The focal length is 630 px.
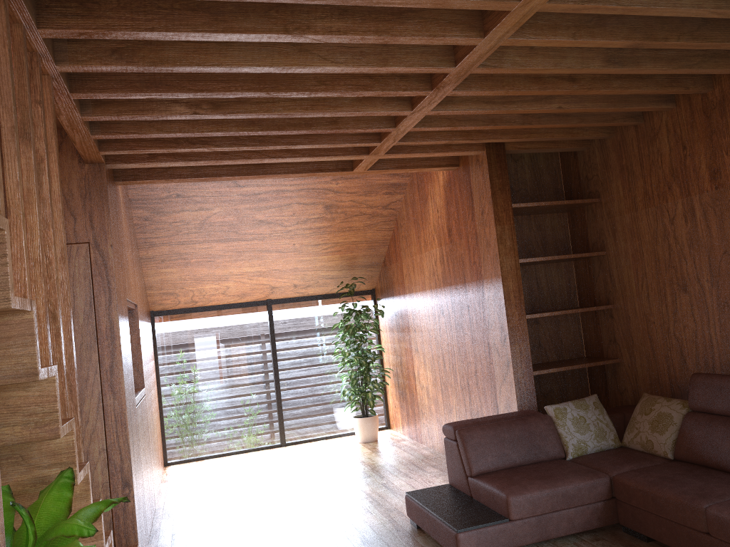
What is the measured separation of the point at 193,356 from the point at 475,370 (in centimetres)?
316

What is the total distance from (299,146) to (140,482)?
2.24m

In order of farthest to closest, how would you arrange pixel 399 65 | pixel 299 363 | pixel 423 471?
pixel 299 363, pixel 423 471, pixel 399 65

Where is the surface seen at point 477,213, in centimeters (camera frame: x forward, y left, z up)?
(446, -72, 45)

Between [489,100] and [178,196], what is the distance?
2.88 m

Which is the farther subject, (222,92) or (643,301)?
(643,301)

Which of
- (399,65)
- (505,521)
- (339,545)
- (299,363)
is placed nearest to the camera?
(399,65)

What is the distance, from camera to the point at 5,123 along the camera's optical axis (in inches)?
68.2

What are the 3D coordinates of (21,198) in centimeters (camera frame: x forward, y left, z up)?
(173, 97, 22)

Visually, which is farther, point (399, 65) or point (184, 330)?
point (184, 330)

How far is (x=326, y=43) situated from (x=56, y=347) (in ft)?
5.03

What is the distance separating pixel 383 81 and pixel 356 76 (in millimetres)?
130

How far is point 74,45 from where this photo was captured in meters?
2.29

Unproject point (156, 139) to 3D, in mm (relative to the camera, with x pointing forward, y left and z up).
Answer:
(3425, 1186, 748)

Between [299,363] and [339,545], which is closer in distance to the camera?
[339,545]

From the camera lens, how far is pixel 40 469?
1.94m

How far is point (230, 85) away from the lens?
2.72 metres

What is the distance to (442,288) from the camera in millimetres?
5197

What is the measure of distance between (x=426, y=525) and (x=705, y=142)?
2644 millimetres

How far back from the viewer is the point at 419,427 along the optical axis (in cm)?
605

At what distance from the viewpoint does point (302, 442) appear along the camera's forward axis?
264 inches

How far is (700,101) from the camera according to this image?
355cm

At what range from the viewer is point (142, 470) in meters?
4.03
